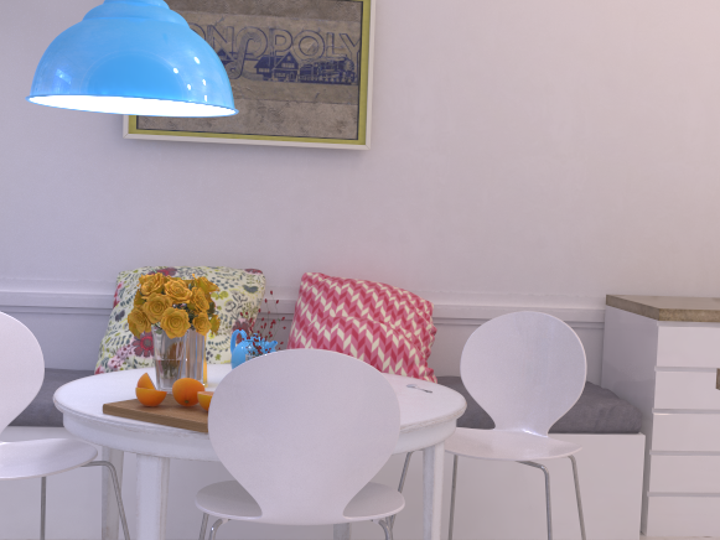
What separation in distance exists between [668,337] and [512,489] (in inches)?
31.2

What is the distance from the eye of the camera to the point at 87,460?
3.02 metres

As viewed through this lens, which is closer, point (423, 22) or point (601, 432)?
point (601, 432)

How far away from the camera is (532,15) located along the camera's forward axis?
178 inches

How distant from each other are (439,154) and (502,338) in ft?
3.79

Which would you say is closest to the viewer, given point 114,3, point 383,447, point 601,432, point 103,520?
point 383,447

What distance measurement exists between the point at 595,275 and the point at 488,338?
1143 mm

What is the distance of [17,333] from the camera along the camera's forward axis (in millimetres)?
3249

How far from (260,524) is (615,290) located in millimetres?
1825

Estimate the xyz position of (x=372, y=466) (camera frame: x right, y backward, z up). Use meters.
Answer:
(0.03, -2.53, -0.45)

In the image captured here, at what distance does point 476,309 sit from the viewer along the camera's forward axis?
4.56 m

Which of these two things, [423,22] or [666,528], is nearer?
[666,528]

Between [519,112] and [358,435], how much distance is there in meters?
2.40

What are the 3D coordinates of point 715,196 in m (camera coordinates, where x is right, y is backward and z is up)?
(1.52, -4.63, 0.32)

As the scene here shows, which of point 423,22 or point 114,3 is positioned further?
point 423,22

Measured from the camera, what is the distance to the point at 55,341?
4461 mm

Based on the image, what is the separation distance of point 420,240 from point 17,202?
1609 mm

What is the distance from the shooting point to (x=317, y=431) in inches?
96.7

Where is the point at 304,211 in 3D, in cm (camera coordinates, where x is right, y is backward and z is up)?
(-23, -450, 24)

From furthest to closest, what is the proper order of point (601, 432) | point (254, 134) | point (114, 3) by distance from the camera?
1. point (254, 134)
2. point (601, 432)
3. point (114, 3)

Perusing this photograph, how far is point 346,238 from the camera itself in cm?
452

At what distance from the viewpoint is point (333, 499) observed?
98.5 inches

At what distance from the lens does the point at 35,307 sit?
14.5ft
